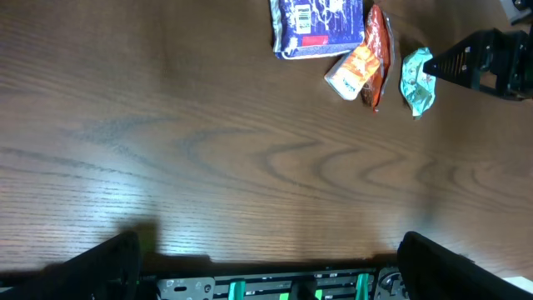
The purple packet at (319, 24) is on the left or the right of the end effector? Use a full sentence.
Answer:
The lateral correction needed for the purple packet at (319, 24) is to the right.
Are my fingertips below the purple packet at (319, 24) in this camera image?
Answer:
Yes.
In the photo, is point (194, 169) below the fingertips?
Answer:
No.
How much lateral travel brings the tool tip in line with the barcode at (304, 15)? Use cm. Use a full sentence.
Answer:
Lining my fingers up with the barcode at (304, 15) takes a sideways move of 4.6 cm right.
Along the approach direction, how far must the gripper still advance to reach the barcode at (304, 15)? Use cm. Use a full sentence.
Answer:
The axial distance from the jaws to the barcode at (304, 15) is 30.8 cm.
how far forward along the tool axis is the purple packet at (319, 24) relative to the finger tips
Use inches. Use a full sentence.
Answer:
Along the gripper's pointing direction, the purple packet at (319, 24) lies ahead of the fingertips by 12.3 in.
